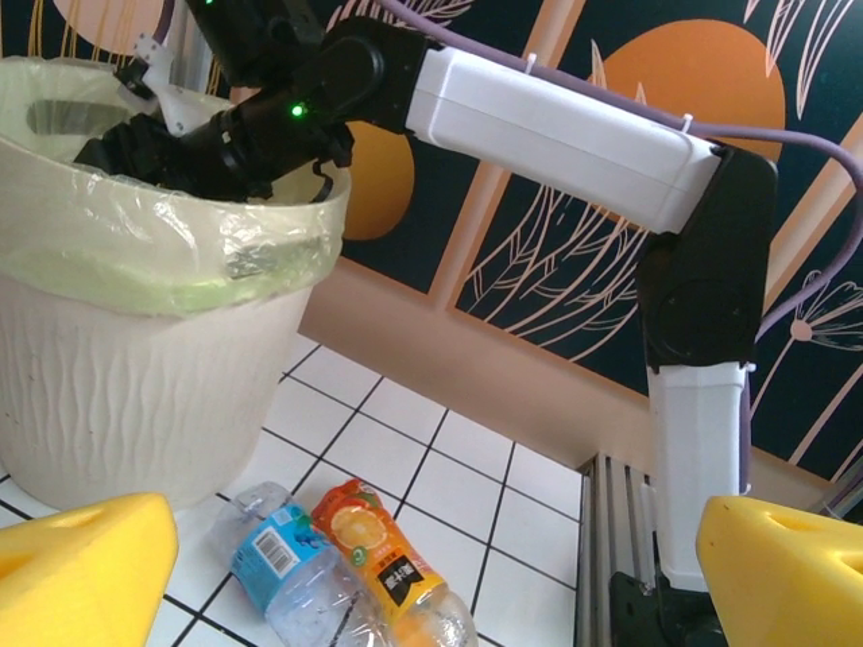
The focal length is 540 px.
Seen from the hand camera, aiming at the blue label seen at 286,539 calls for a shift down.
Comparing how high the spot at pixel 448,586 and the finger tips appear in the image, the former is lower.
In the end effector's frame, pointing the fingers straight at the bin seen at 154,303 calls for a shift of 0.17 m to the left and 0.06 m down.
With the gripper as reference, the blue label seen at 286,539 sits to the left.
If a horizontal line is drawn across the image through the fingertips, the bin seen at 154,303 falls above it.
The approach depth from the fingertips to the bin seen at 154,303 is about 0.22 m.
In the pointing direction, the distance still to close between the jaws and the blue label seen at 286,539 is 0.22 m.
